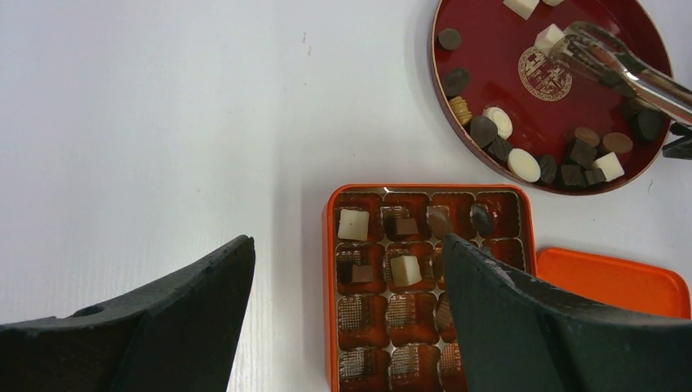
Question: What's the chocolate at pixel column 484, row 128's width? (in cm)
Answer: 3.1 cm.

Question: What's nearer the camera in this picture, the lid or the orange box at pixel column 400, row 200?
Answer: The orange box.

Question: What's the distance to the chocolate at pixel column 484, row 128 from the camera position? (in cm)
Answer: 36.4 cm.

